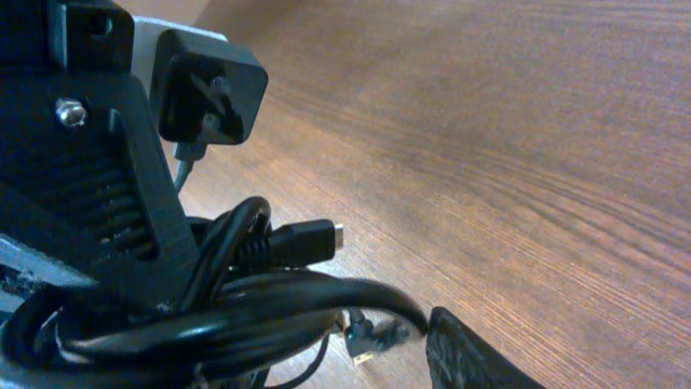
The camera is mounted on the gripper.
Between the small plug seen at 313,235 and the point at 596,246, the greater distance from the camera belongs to the point at 596,246.
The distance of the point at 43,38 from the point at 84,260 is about 0.06 m.
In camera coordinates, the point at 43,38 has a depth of 0.09 m.
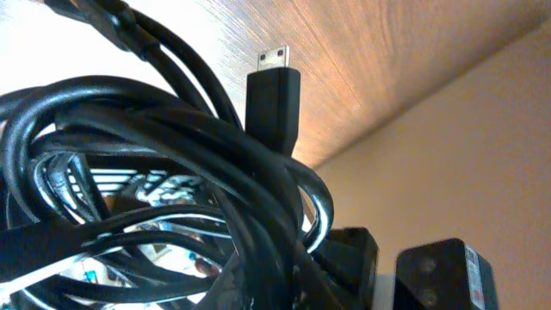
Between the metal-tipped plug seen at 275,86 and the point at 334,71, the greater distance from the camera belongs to the point at 334,71.
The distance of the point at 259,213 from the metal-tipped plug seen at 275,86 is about 0.05 m.
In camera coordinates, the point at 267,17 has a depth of 0.25 m.
